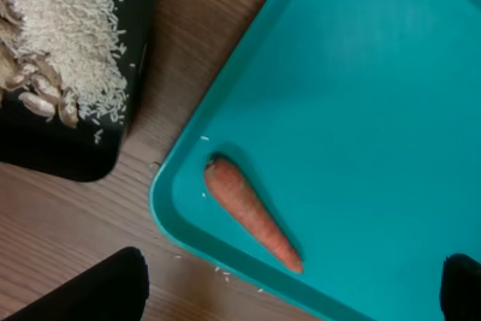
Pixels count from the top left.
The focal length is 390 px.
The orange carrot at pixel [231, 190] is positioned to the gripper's left.
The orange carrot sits 11.6 inches from the camera.
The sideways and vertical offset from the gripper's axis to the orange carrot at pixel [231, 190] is 1.9 inches left and 3.8 inches down.
